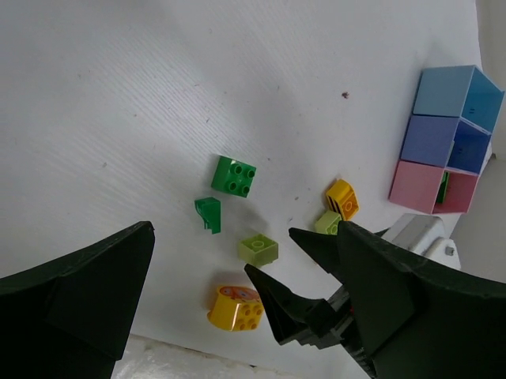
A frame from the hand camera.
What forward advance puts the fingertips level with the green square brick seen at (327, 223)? 0.140 meters.
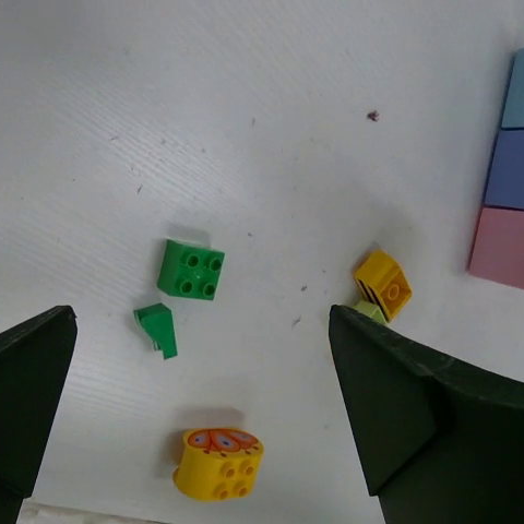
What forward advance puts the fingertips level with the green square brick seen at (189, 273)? 0.077 meters.
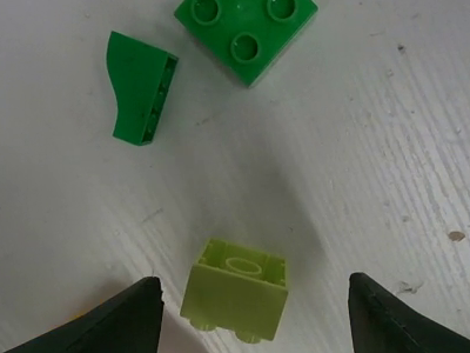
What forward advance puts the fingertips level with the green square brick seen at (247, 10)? 0.055 meters.
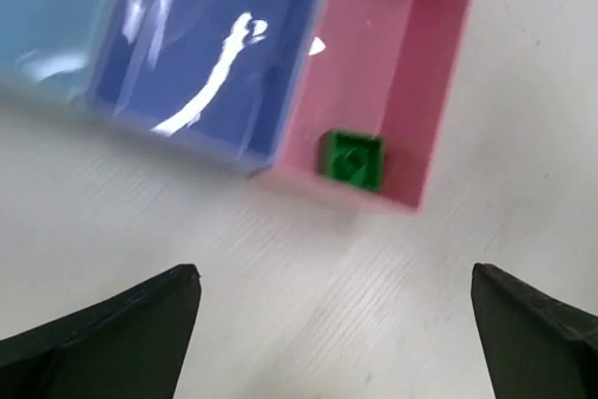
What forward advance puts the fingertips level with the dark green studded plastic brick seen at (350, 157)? 0.112 meters.
